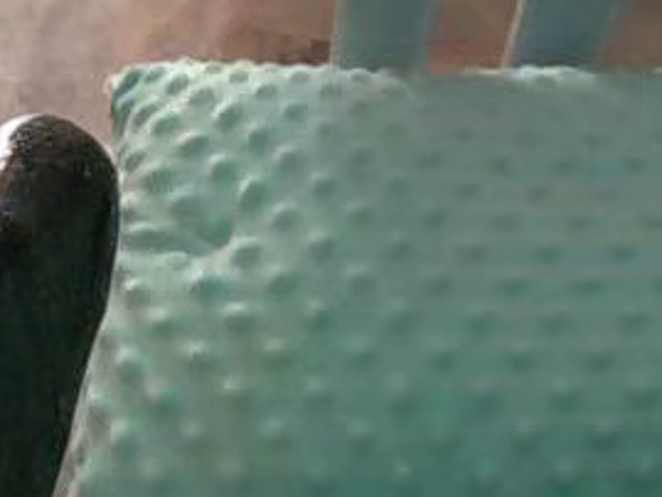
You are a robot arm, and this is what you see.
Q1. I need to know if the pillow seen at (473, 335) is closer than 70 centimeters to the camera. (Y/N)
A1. Y

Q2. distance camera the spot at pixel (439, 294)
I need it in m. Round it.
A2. 0.38 meters

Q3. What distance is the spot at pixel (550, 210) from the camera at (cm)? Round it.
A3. 41 centimeters

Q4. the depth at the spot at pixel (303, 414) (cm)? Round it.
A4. 37 centimeters

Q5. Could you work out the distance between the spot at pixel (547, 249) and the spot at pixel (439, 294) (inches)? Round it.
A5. 2 inches

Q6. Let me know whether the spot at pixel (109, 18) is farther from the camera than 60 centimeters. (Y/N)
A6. Y

